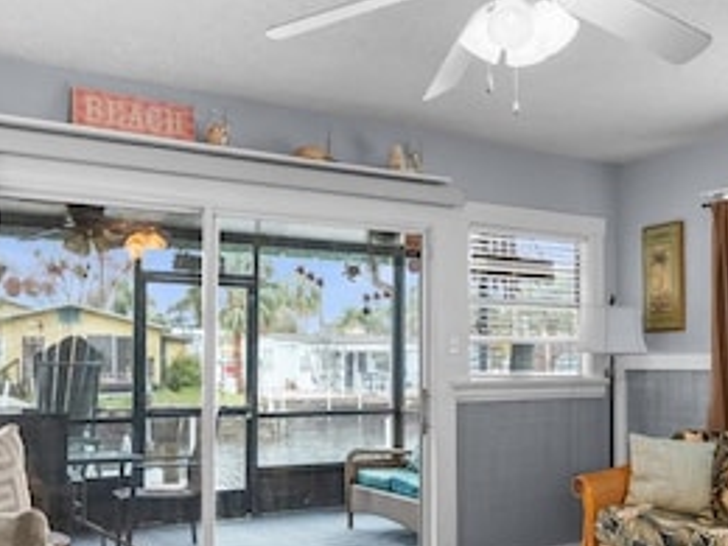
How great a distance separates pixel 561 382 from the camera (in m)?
5.23

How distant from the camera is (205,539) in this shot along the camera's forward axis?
4.25 meters

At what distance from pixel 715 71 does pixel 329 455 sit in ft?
9.33

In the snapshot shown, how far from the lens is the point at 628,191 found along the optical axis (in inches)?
216

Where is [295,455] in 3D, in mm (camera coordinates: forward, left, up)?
(4944, 373, -1018)

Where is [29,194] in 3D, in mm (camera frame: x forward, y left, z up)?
(4103, 1395, 305)

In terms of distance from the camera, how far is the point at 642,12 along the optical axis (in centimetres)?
245

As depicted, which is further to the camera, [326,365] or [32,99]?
[326,365]

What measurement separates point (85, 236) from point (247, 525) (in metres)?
1.71

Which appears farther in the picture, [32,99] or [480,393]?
[480,393]

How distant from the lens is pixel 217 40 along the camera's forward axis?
12.3 feet

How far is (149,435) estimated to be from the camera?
4338 mm

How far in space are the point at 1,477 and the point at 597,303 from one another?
368 cm

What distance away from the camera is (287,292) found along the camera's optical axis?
4773 mm

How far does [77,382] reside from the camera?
13.8ft

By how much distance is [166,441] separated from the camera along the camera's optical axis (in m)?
4.35

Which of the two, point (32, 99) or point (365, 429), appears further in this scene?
point (365, 429)

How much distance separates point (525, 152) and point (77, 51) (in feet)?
8.13

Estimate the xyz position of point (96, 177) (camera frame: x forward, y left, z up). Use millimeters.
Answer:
(4152, 1133, 386)

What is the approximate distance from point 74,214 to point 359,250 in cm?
141

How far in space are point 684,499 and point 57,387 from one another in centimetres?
294
